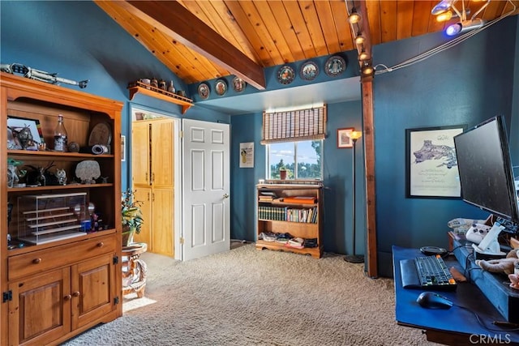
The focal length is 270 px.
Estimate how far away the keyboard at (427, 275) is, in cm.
131.4
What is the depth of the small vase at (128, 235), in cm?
277.3
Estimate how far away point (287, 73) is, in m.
3.430
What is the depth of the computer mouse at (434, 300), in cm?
106.3
